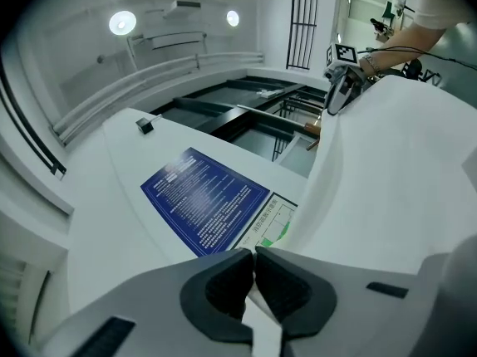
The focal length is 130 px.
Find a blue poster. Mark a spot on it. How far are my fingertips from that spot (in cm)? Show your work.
Where the fingertips would meet: pixel (261, 244), depth ≈ 11.0 cm
Blue poster: pixel (207, 198), depth ≈ 41.5 cm
Ahead = object depth − fingertip depth = 41.5 − 11.0 = 30.5 cm
Right of the fingertips ≈ -16.2 cm
Down from the fingertips ≈ -1.3 cm
Distance = √(ahead² + right² + down²) = √(30.5² + (-16.2)² + (-1.3)²) = 34.6 cm
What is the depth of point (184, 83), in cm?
208.9
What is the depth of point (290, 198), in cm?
42.1
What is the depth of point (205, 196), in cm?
41.8
